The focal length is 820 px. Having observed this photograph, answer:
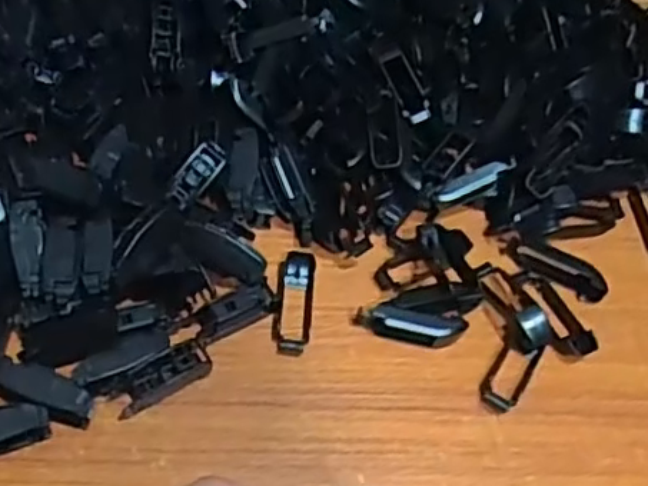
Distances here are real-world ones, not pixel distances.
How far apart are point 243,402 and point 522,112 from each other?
0.238 metres

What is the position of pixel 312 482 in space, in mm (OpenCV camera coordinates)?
(-5, 112, 381)

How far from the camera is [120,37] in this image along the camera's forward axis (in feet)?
1.454

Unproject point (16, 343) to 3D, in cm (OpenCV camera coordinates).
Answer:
(-15.0, 4.9, 38.7)

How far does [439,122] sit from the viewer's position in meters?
0.482

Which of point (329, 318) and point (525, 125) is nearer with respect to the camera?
point (329, 318)

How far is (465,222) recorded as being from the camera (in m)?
0.483

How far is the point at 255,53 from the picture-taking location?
47.4 cm

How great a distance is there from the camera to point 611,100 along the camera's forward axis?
0.520 meters

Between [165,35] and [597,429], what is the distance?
0.310 meters

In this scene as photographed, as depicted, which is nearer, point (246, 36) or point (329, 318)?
point (329, 318)

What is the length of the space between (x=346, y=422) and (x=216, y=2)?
0.244 meters

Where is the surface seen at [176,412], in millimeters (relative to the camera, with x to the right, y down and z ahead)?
(-70, 81, 385)

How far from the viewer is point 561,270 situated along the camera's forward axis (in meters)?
0.461

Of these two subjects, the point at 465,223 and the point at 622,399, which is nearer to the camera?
the point at 622,399

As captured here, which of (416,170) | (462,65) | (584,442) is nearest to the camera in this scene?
(584,442)

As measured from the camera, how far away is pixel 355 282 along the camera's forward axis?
1.469 ft

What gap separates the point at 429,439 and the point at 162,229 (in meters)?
0.170

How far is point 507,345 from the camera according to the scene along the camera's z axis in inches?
17.23

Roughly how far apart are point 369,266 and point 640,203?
0.170 meters

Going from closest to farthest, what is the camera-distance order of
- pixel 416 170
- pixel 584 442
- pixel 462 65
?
pixel 584 442
pixel 416 170
pixel 462 65

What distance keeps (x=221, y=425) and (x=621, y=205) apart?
0.888ft

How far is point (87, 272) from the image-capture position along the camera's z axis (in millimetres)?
388
